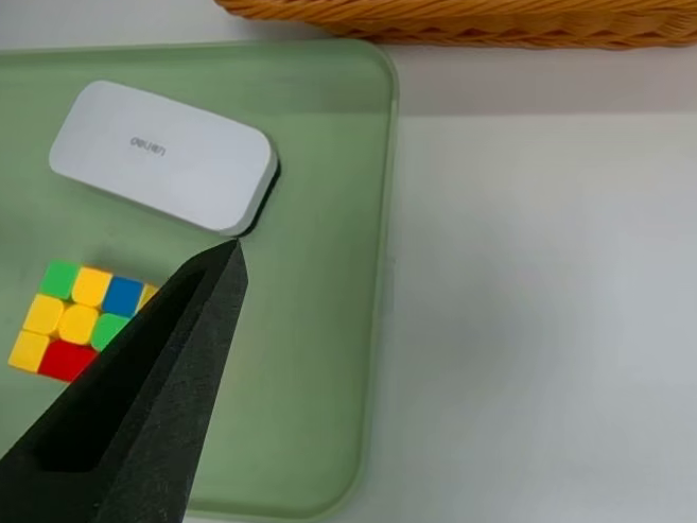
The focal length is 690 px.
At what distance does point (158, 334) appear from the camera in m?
0.100

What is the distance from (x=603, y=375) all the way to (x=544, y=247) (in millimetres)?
72

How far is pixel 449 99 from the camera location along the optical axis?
39.3cm

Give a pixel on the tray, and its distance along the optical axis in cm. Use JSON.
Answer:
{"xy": [313, 330], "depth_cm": 37.2}

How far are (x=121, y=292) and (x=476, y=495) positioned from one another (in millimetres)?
197

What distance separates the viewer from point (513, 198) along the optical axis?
36.4cm

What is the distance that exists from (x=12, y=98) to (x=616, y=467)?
42.9 centimetres

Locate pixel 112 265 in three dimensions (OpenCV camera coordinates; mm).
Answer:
(-133, 3, 418)

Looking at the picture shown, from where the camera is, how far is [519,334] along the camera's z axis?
13.44 inches

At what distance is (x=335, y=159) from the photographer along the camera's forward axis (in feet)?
1.306

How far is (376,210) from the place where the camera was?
38.3 centimetres

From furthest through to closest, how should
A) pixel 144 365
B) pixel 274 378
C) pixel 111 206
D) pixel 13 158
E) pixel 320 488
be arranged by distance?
pixel 13 158, pixel 111 206, pixel 274 378, pixel 320 488, pixel 144 365

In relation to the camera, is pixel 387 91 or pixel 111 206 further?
pixel 111 206

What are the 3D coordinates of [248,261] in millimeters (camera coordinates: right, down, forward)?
(-54, 1, 395)

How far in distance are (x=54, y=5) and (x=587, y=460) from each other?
0.444 metres

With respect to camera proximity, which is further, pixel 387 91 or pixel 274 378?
pixel 387 91

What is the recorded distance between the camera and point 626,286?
1.093 ft

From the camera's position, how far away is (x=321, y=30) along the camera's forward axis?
0.426 metres
